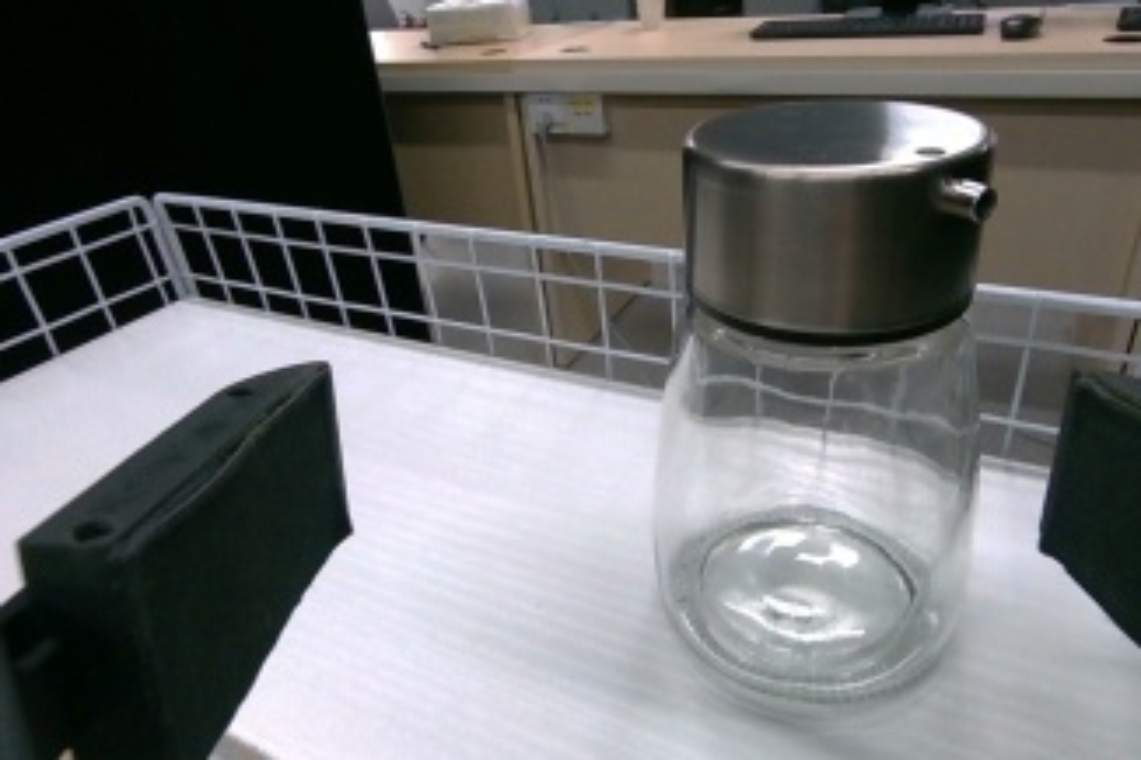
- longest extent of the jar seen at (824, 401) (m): 0.117
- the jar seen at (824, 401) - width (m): 0.056
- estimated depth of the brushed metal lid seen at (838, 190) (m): 0.108
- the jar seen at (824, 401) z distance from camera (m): 0.125
